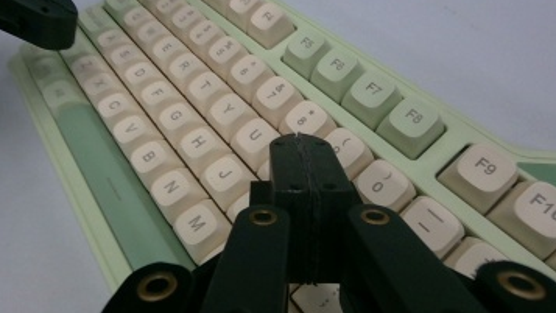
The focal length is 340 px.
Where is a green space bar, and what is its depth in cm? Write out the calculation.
Position in the image: (147, 240)
Opposite edges: (100, 205), (139, 180)
Size in pixels = √((139 - 100)² + (205 - 180)²) = 46 px
Real size ≈ 1.7 cm
Distance = focal length × real size / size in pixels = 340 × 1.7 / 46 = 12.6 cm
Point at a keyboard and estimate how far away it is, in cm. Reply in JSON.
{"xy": [200, 72], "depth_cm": 15.9}
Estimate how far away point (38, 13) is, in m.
0.140
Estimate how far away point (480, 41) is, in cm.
18.6
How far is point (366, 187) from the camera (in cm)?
11.3
